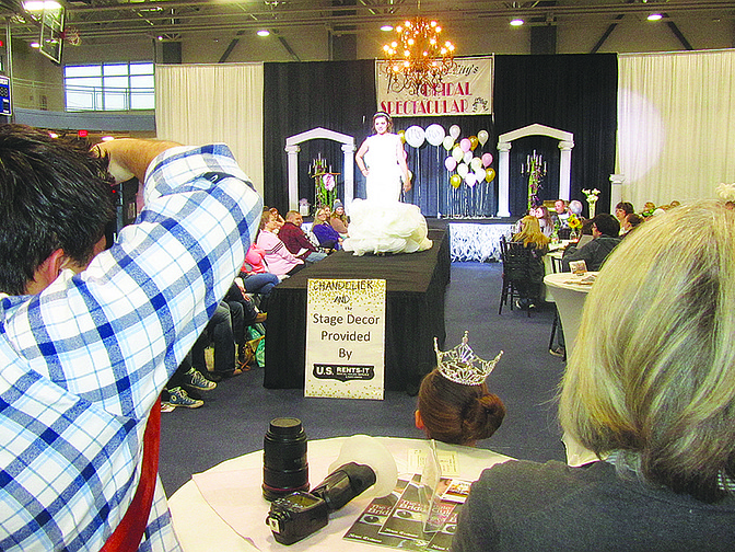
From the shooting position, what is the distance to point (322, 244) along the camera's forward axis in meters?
8.46

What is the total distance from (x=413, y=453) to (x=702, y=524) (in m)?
1.12

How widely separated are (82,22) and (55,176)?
51.3 feet

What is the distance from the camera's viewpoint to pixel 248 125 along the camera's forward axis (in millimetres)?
13754

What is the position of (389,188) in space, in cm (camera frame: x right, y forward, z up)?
(27, 815, 104)

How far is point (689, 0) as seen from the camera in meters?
13.1

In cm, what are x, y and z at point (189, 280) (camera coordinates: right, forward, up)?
(-19, 72, -1)

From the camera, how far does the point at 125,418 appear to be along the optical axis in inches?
27.2

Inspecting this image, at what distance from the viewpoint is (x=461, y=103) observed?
1273cm

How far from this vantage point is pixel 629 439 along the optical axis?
753 millimetres

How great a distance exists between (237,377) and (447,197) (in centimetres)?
1007

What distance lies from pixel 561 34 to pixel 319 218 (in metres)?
10.0

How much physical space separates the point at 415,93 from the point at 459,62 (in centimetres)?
98

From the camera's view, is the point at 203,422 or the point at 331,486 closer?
the point at 331,486

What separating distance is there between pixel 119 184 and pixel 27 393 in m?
0.38

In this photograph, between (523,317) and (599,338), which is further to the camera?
(523,317)

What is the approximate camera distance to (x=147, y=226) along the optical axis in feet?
2.38

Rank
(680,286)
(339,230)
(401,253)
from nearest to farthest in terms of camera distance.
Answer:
(680,286)
(401,253)
(339,230)

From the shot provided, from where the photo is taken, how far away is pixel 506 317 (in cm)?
714

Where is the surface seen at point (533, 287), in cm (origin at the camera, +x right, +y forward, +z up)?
(176, 730, -12)

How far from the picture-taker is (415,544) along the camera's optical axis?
133 cm

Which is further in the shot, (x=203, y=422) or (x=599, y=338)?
(x=203, y=422)

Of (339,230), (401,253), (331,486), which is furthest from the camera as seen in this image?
(339,230)
